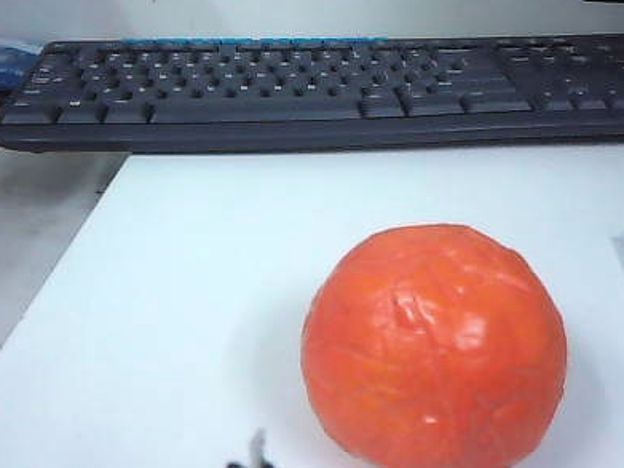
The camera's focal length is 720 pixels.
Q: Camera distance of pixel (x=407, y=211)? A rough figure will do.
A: Roughly 34 centimetres from the viewpoint.
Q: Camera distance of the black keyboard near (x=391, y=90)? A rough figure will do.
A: Roughly 41 centimetres from the viewpoint.
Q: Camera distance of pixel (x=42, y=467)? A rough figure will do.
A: Roughly 22 centimetres from the viewpoint.
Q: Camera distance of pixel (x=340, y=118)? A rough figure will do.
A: Roughly 38 centimetres from the viewpoint.
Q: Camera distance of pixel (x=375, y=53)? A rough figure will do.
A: Roughly 45 centimetres from the viewpoint.
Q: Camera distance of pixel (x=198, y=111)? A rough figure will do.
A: Roughly 38 centimetres from the viewpoint.
